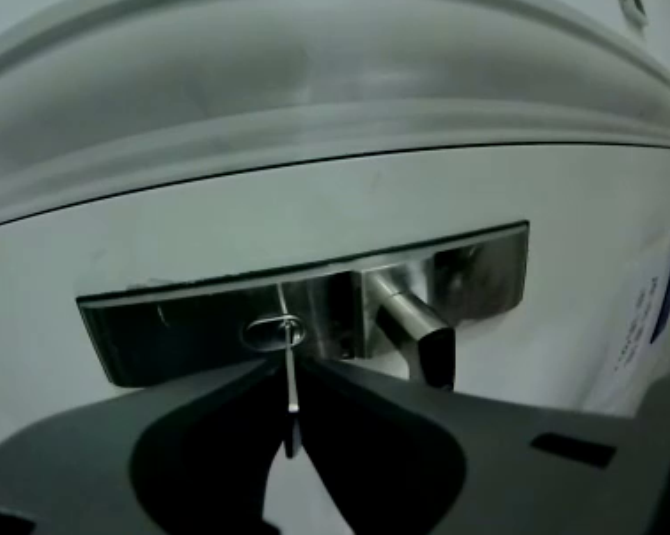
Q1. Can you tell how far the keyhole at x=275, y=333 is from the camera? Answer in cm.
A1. 16 centimetres

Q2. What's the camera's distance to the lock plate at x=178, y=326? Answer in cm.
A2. 14 centimetres

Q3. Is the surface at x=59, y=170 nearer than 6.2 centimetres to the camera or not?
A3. No

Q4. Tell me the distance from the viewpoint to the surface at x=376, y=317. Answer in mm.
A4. 173 millimetres

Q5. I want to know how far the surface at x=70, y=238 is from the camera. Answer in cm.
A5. 11 centimetres

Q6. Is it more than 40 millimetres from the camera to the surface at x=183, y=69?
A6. Yes

